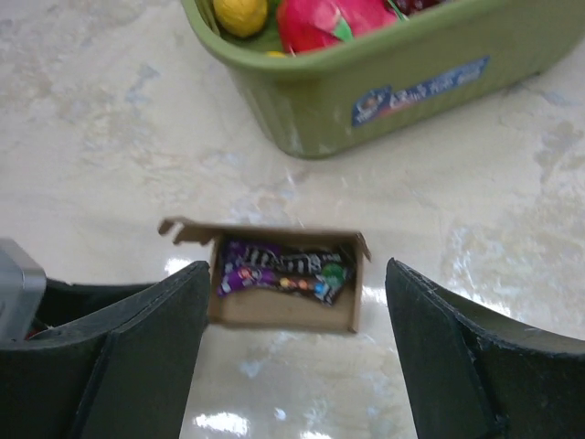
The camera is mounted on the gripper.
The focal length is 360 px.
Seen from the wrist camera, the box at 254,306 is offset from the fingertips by 0.041 m to the left.
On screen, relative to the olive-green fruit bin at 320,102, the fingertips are lower.
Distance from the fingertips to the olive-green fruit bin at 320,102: 0.153 m.
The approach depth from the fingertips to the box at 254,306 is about 0.074 m.
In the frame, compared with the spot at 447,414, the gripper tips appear higher.
